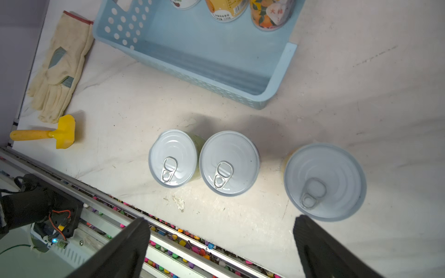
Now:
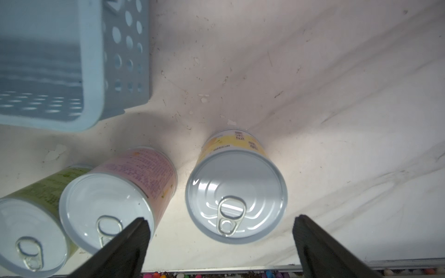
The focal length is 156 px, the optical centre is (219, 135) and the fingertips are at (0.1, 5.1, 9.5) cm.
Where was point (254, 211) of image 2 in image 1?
[334, 197]
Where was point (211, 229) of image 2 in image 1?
[294, 199]
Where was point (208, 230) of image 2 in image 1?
[293, 200]
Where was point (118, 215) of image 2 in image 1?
[234, 164]
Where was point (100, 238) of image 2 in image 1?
[215, 175]
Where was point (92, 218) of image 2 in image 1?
[217, 160]
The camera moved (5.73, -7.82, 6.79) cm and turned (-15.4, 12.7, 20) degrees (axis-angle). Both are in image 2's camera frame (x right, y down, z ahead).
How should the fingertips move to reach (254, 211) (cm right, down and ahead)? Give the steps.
Match in image 1: (334, 197)
Lens distortion: small
With the camera's turn undone = (334, 197) rotated by (15.4, -12.7, -20) degrees = (290, 118)
Shift in y = 118 - 211 = -93 px
Pixels from centre = 118 - 135 = -17 px
Depth = (focal length · move down - pixels from centre · move ahead) / shift = (156 · (-7.82) - (-17) · 6.79) / (-93) = (-1219.92 - (-115.43)) / (-93) = -1104.49 / (-93) = 11.9 cm
Right of the camera ≈ 2.6 cm
Down from the camera ≈ 5.3 cm
From the fingertips = (right, down, depth) - fingertips = (2.6, 5.3, 11.9) - (0.1, 5.1, 9.5) = (2.5, 0.2, 2.4) cm
Between the fingers? no
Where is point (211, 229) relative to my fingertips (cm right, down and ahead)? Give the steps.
Match in image 1: (294, 199)
Lens distortion: small
With the camera's turn undone = (294, 199) rotated by (15.4, -12.7, -20) degrees = (261, 132)
Shift in y = 132 - 229 = -97 px
Pixels from centre = 132 - 135 = -3 px
Depth = (focal length · move down - pixels from centre · move ahead) / shift = (156 · (-7.82) - (-3) · 6.79) / (-97) = (-1219.92 - (-20.37)) / (-97) = -1199.55 / (-97) = 12.4 cm
Right of the camera ≈ -0.7 cm
Down from the camera ≈ 6.9 cm
From the fingertips = (right, down, depth) - fingertips = (-0.7, 6.9, 12.4) - (0.1, 5.1, 9.5) = (-0.8, 1.8, 2.9) cm
Between the fingers? no
